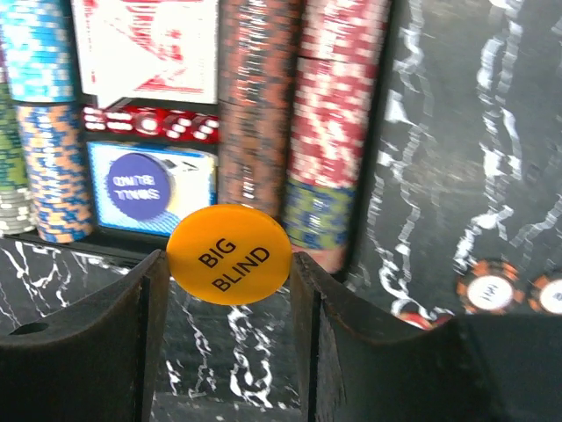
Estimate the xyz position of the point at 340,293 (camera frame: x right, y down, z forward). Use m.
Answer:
(0.015, 0.021, 0.100)

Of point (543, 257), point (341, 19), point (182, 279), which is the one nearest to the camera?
point (182, 279)

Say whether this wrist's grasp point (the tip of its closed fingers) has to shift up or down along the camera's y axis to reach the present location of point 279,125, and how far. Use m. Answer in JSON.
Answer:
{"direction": "up", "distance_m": 0.068}

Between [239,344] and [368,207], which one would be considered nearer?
[368,207]

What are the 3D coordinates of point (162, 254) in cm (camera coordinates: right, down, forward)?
(-4.3, 1.6, 13.6)

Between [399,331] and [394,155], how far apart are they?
0.198m

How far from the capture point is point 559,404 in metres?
0.032

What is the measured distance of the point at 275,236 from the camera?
5.47 inches

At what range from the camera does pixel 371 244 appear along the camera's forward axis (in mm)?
283

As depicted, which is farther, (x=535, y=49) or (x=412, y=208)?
(x=412, y=208)

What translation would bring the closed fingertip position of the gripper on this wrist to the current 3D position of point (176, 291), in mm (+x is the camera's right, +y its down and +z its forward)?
(-71, 51, 178)

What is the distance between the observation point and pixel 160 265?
12.4cm

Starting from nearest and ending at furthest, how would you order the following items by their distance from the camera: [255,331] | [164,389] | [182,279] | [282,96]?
[182,279]
[282,96]
[255,331]
[164,389]

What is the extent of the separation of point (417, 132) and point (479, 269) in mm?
107

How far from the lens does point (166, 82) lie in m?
0.231

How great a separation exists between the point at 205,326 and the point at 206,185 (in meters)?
0.150

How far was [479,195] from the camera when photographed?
0.258 metres

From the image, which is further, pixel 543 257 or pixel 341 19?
pixel 543 257

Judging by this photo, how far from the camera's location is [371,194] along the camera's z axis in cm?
26.7

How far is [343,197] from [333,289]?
129mm

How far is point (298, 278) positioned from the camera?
118 millimetres

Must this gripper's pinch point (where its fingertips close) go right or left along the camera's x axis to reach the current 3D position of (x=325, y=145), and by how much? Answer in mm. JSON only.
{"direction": "right", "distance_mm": 44}

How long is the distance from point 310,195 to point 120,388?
0.531 feet

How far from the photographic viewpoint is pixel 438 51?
22.9cm

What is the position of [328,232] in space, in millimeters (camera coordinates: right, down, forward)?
(28, 13, 234)

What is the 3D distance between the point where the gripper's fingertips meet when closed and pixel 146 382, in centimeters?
5.7

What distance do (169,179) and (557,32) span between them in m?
0.237
